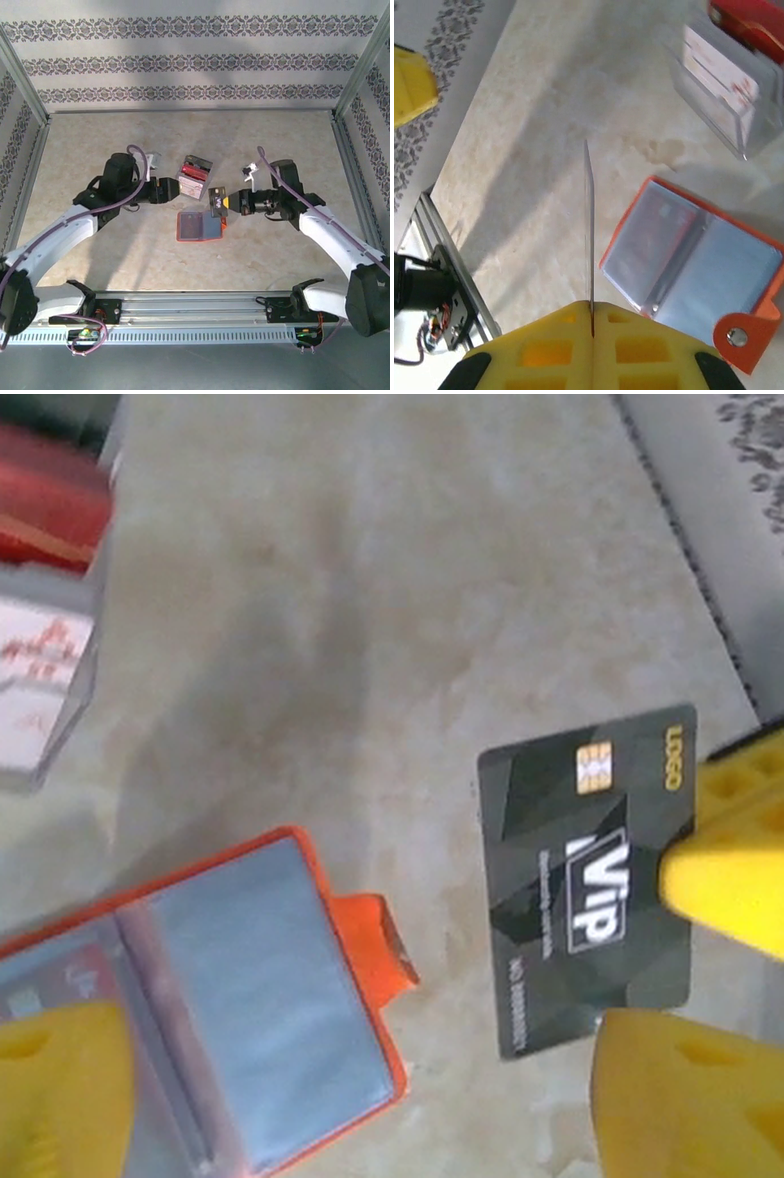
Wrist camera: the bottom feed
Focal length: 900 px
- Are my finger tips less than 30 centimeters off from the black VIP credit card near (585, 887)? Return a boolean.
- true
